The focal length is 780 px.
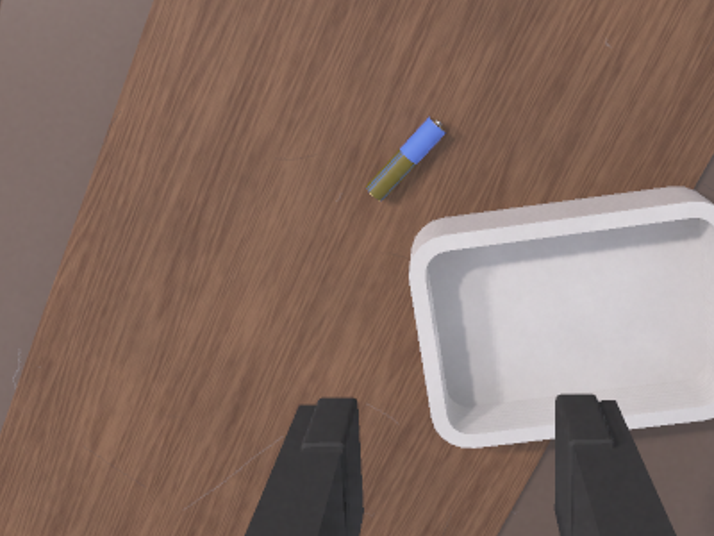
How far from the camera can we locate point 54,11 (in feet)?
1.168

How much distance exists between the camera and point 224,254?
382 mm

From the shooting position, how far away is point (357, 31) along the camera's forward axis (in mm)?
341

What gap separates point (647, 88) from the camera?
0.335 meters

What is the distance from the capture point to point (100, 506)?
0.436 metres

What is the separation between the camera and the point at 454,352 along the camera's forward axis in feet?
1.258

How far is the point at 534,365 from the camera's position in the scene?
0.381 metres

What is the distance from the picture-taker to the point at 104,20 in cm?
35.5
